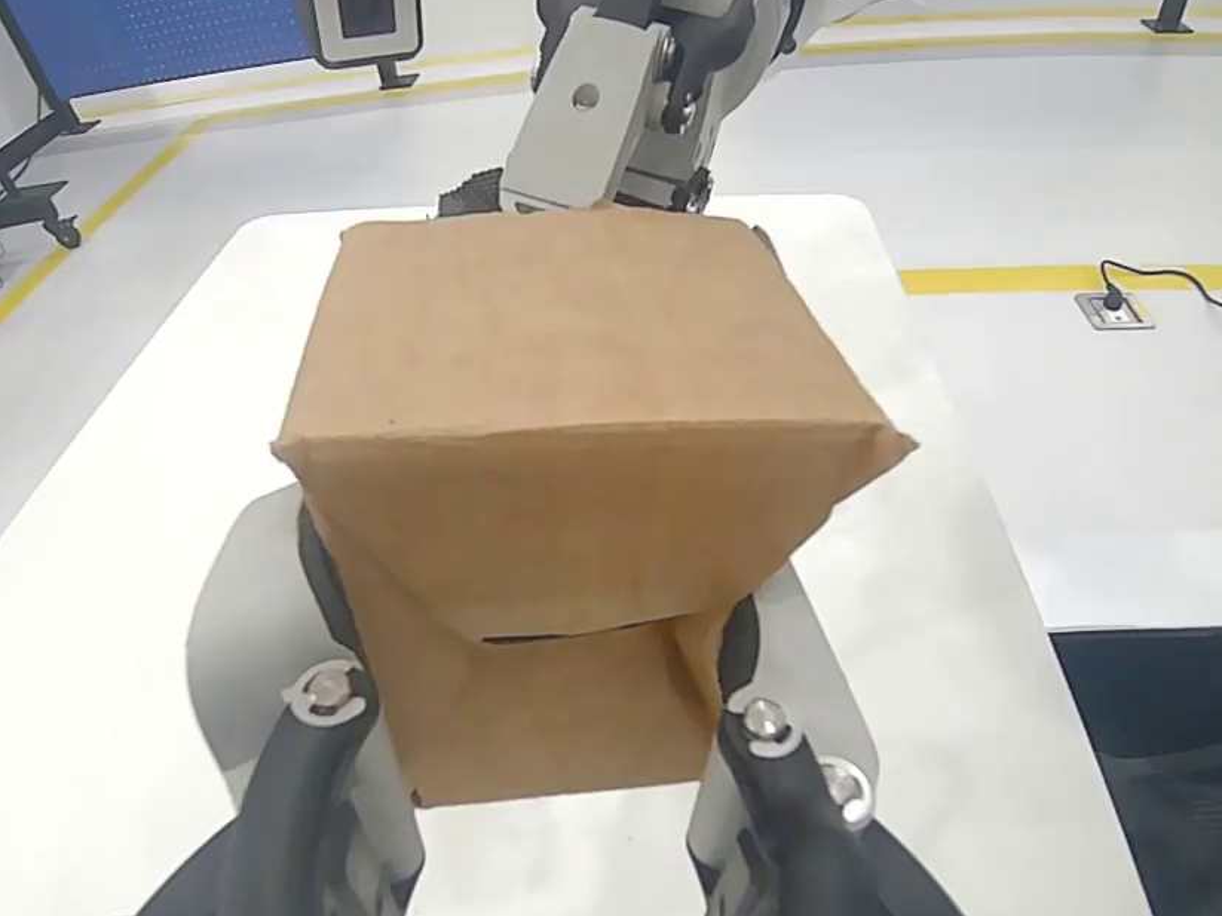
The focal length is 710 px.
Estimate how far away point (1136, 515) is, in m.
1.09
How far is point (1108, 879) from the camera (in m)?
0.26
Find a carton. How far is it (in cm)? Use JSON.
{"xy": [563, 423], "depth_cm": 8.5}
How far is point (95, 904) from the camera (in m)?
0.29
